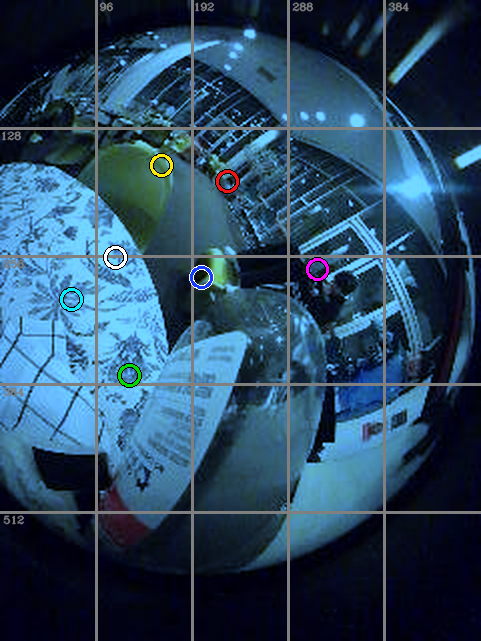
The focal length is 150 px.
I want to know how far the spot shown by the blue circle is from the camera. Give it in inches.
58.5 inches
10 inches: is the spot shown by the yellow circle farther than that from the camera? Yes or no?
yes
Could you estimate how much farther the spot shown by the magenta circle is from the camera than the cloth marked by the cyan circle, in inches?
126.0 inches
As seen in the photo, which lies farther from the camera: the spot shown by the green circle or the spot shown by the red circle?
the spot shown by the red circle
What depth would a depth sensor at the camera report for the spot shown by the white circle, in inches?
11.3 inches
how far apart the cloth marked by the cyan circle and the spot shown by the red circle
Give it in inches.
229.1 inches
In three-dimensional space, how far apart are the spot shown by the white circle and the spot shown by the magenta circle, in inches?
182.5 inches
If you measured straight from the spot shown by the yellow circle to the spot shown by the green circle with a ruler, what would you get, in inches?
31.8 inches
